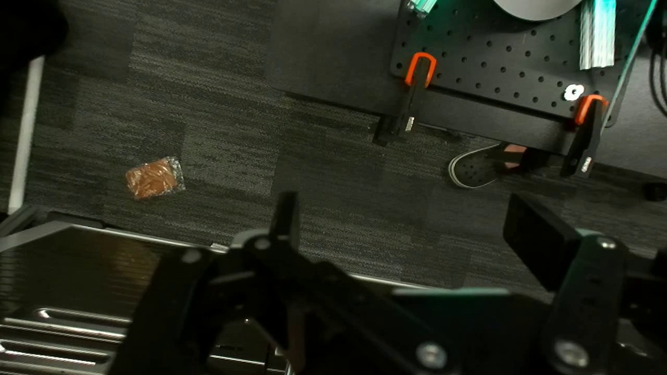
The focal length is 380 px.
Prompt: For my depth test, please say which of the surface at (x=136, y=160) and the surface at (x=161, y=346) is the farther object. Answer in a sentence.
Response: Of the surface at (x=136, y=160) and the surface at (x=161, y=346), the more distant from the viewpoint is the surface at (x=136, y=160).

Prompt: Is the surface at (x=48, y=218) farther from the camera than the surface at (x=269, y=336), or is it the other way around? Answer in a sentence.
Response: Between the surface at (x=48, y=218) and the surface at (x=269, y=336), the more distant from the lens is the surface at (x=48, y=218).

Prompt: I'd like the distance from the camera to the surface at (x=50, y=175). Answer in a sentence.
Response: In this image, the depth of the surface at (x=50, y=175) is roughly 4.4ft.

Prompt: Say the depth of the surface at (x=414, y=161). Answer in a sentence.
Response: Seen from the camera, the surface at (x=414, y=161) lies at a depth of 4.6ft.

Prompt: Report the depth value at the surface at (x=566, y=89). Answer in a sentence.
Response: The distance from the camera to the surface at (x=566, y=89) is 1.7ft.

Prompt: How far do you reckon the surface at (x=136, y=160) is from the surface at (x=48, y=218)? Answer in a sentence.
Response: The real-world distance between the surface at (x=136, y=160) and the surface at (x=48, y=218) is approximately 1.2ft.

Prompt: distance the surface at (x=566, y=89) and the surface at (x=161, y=346)
Tell me briefly.
Response: Straight-line distance, the surface at (x=566, y=89) to the surface at (x=161, y=346): 1.9ft.

